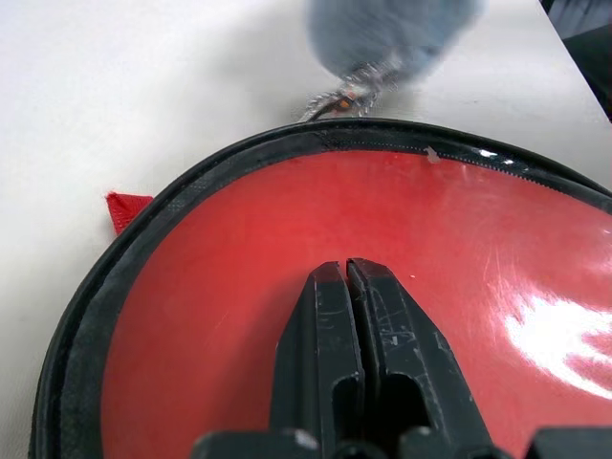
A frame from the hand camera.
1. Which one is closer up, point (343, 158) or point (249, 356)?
point (249, 356)
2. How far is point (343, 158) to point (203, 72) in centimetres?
10.9
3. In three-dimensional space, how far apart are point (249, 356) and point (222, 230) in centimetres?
4.0
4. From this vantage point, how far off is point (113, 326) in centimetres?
9.7
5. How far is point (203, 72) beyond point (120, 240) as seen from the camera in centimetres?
9.2
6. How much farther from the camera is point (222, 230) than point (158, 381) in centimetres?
2.6
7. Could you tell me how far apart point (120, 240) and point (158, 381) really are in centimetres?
4.1
